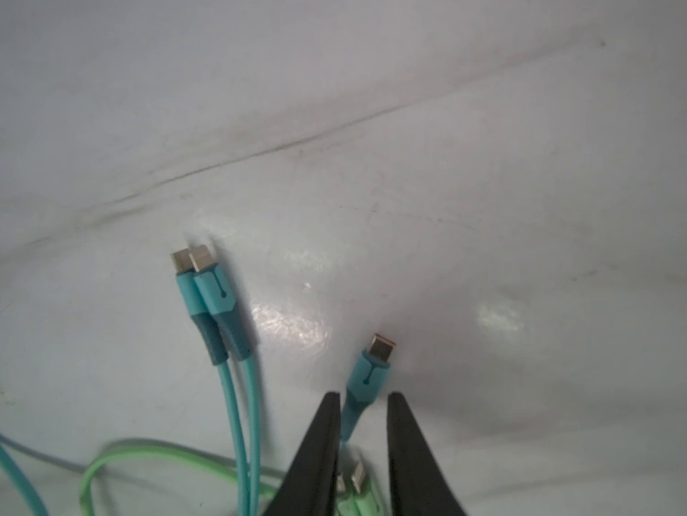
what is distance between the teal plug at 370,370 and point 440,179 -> 6.2 centimetres
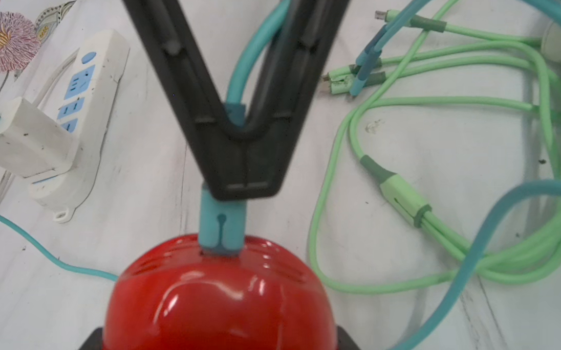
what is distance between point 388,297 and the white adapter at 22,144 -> 24.6 centimetres
